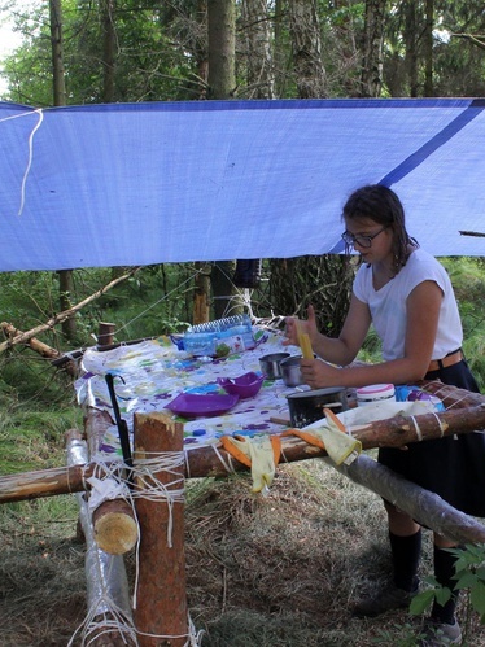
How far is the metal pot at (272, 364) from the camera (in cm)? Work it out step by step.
Edge pixels: (261, 356), (288, 356)
Actual size ≈ 12.7 cm
Apparent size = 288 - 261 = 27 px
Focal length ≈ 660 px
Distance = focal length * actual size / apparent size = 660 * 12.7 / 27 = 310.4 cm
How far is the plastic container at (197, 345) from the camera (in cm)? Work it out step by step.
Edge pixels: (182, 344), (216, 344)
Actual size ≈ 18.5 cm
Apparent size = 216 - 182 = 34 px
Distance = focal length * actual size / apparent size = 660 * 18.5 / 34 = 359.1 cm
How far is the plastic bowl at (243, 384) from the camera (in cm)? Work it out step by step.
Edge pixels: (221, 386), (263, 377)
Actual size ≈ 18.2 cm
Apparent size = sqrt((263 - 221)^2 + (386 - 377)^2) = 43 px
Distance = focal length * actual size / apparent size = 660 * 18.2 / 43 = 279.3 cm
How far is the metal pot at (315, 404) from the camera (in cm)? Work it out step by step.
Edge pixels: (287, 406), (350, 395)
Actual size ≈ 21.2 cm
Apparent size = sqrt((350 - 287)^2 + (406 - 395)^2) = 64 px
Distance = focal length * actual size / apparent size = 660 * 21.2 / 64 = 218.6 cm
